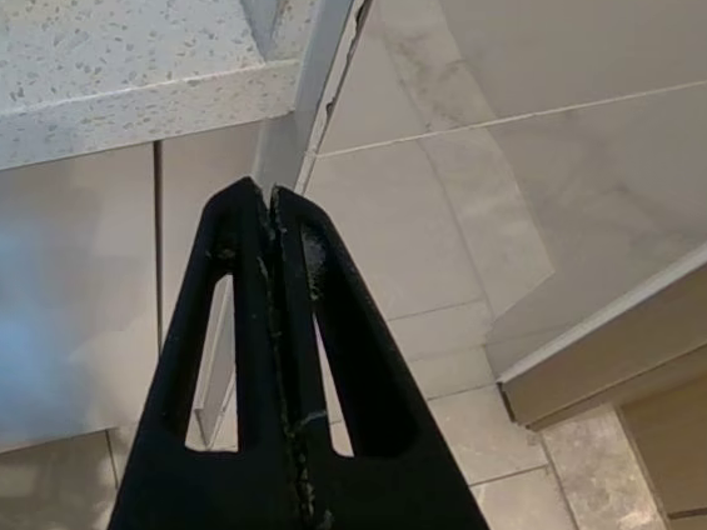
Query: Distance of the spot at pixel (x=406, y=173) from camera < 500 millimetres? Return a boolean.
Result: True
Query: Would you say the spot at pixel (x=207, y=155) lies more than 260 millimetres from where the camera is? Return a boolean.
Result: True
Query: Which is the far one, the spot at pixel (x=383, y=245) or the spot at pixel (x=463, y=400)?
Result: spot at pixel (x=463, y=400)
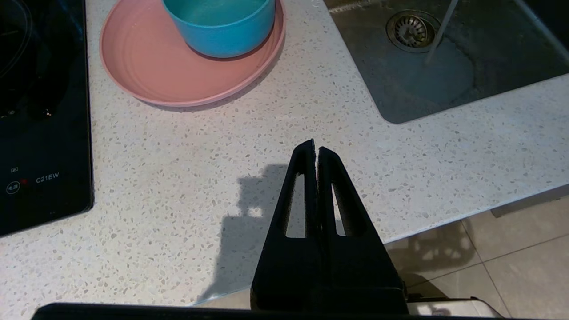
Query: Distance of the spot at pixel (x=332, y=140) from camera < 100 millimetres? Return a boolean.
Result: False
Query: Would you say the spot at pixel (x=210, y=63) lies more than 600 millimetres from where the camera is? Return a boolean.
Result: False
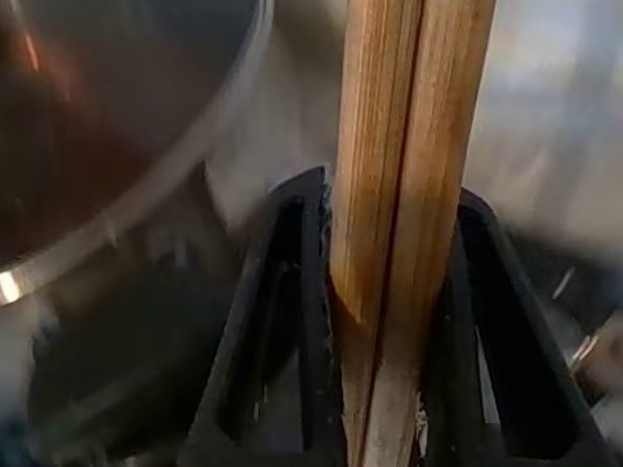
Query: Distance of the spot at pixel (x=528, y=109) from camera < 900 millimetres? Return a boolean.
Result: True
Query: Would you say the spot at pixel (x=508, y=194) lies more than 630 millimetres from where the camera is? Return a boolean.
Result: False
